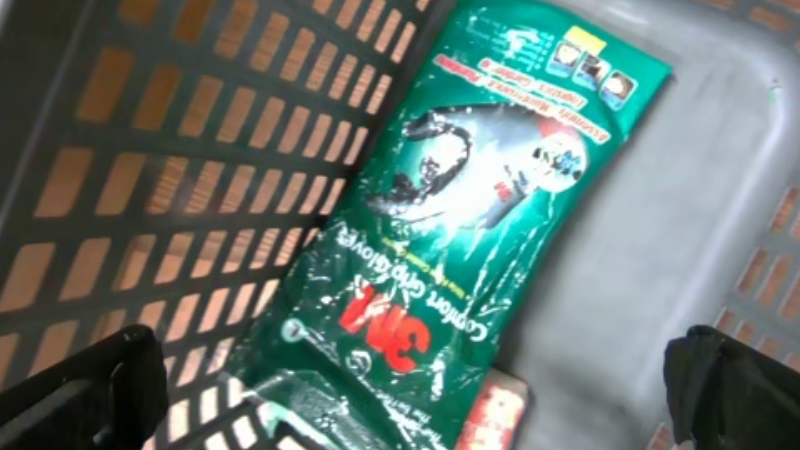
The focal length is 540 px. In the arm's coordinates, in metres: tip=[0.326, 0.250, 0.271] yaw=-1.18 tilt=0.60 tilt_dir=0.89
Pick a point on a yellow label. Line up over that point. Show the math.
Yellow label: pixel (579, 35)
Spot straight below the gripper: (540, 247)
Offset right in the picture ~ 0.022 m
Offset up in the picture ~ 0.122 m
Picture right, in the arm's axes = (cos(yaw), sin(yaw)) = (cos(-1.18), sin(-1.18)) = (0.381, -0.925)
Picture up, in the arm's axes = (-sin(yaw), cos(yaw)) = (0.925, 0.381)
Move = offset right * picture right + offset up * picture up = 0.022 * (0.381, -0.925) + 0.122 * (0.925, 0.381) = (0.121, 0.026) m
Target = tip + move = (0.326, 0.250) + (0.121, 0.026) = (0.447, 0.276) m
Length of the move = sqrt(0.121**2 + 0.026**2) = 0.124 m
Already lined up (within 0.02 m)? 0.124 >= 0.02, so no
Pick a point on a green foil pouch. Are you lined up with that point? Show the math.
Green foil pouch: pixel (364, 355)
Spot straight below the gripper: (540, 247)
Offset right in the picture ~ -0.101 m
Offset up in the picture ~ -0.067 m
Picture right, in the arm's axes = (cos(yaw), sin(yaw)) = (cos(-1.18), sin(-1.18)) = (0.381, -0.925)
Picture up, in the arm's axes = (-sin(yaw), cos(yaw)) = (0.925, 0.381)
Move = offset right * picture right + offset up * picture up = -0.101 * (0.381, -0.925) + (-0.067) * (0.925, 0.381) = (-0.100, 0.068) m
Target = tip + move = (0.326, 0.250) + (-0.100, 0.068) = (0.226, 0.318) m
Length of the move = sqrt((-0.100)**2 + 0.068**2) = 0.121 m
Lined up (within 0.02 m)? 0.121 >= 0.02, so no
